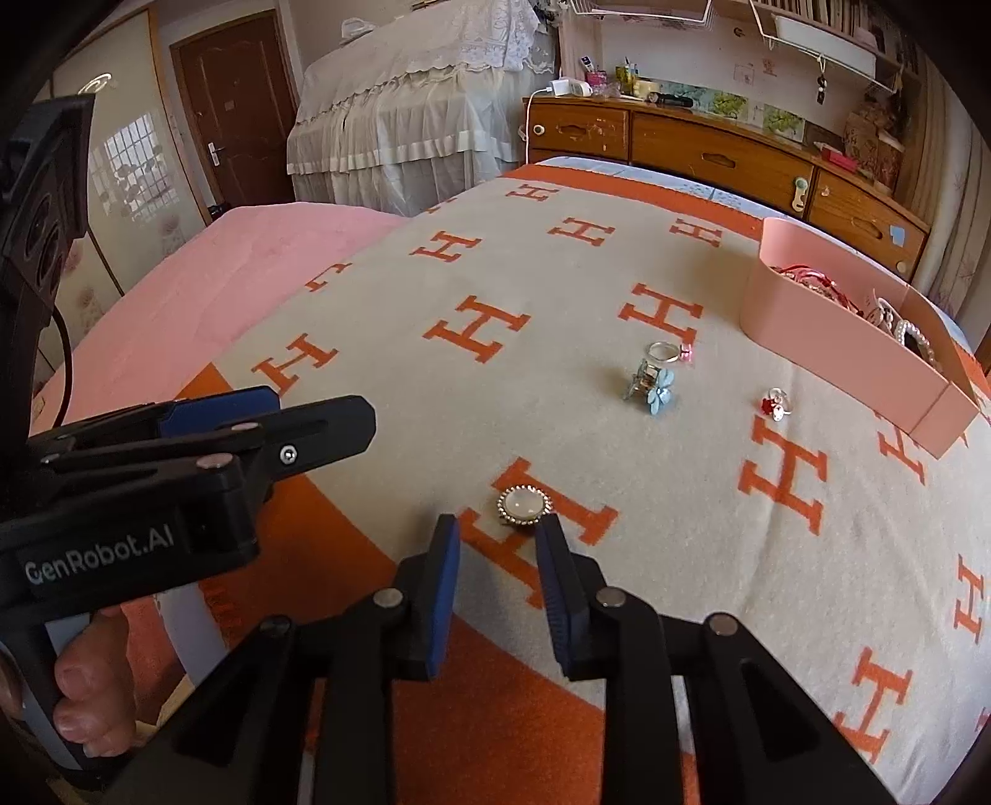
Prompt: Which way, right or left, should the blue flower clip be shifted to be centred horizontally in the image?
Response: Left

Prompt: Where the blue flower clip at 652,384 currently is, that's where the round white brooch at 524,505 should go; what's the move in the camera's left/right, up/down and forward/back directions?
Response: 5.6 centimeters right, 4.6 centimeters up and 1.6 centimeters forward

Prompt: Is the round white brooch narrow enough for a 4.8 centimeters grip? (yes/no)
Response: Yes

